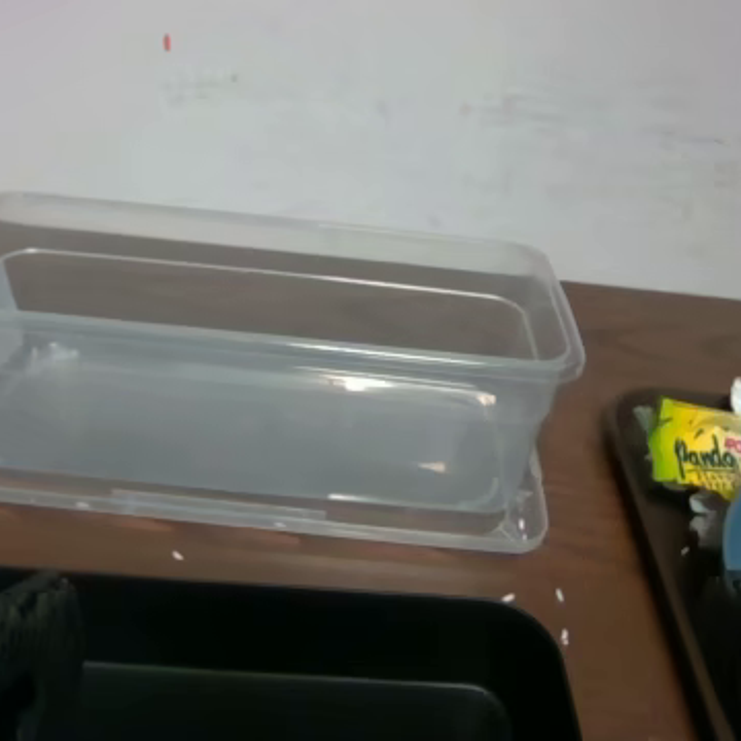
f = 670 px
Query: If the black tray at pixel x=223, y=659 were pushed to the left in the image, would it end up nearer the photo's centre?
A: yes
B: no
Result: B: no
Query: To tow the black tray at pixel x=223, y=659 further from the centre of the photo, which side of it should the rope be tied to, left or right?
A: right
B: left
Result: B: left
